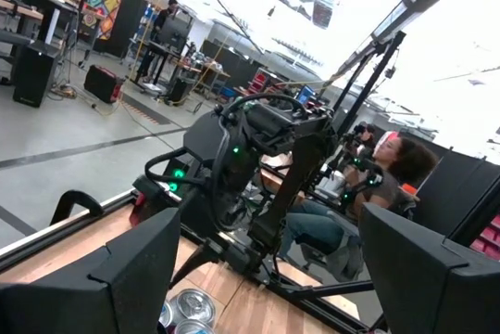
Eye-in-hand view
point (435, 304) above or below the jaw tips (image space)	below
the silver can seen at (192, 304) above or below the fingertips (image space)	below
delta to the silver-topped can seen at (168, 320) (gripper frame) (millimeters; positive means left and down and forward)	(83, 210, 153)
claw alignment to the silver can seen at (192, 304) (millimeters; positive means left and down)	(64, 234)
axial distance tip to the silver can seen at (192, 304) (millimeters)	200
